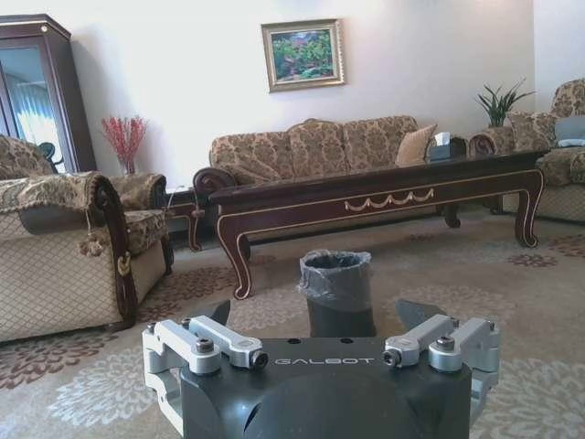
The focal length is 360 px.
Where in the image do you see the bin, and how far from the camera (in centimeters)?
(337,293), 110.0 centimeters

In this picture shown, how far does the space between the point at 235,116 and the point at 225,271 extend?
196.5 cm

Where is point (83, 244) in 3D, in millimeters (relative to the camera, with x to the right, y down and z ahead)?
(-754, 73, 1279)

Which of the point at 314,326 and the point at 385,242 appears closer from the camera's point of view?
the point at 314,326

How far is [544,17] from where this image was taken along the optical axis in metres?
3.787

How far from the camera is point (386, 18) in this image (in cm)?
369.3

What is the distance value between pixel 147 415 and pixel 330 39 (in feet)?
12.059

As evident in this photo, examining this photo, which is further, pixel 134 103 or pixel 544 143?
pixel 134 103

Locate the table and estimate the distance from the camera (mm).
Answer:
(384, 187), 1723 mm

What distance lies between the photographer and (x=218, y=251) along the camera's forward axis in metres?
2.842

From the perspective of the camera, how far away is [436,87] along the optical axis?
12.637 feet

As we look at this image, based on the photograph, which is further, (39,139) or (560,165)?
(39,139)

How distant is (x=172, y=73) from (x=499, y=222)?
124.91 inches

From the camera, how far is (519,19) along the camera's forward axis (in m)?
3.891

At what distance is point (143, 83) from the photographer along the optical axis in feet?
11.406

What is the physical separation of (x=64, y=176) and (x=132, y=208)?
846 millimetres

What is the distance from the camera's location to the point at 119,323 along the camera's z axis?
150.1cm

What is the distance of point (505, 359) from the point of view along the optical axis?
95.5 cm

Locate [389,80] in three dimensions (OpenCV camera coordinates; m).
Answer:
(1.006, -1.511, 3.781)
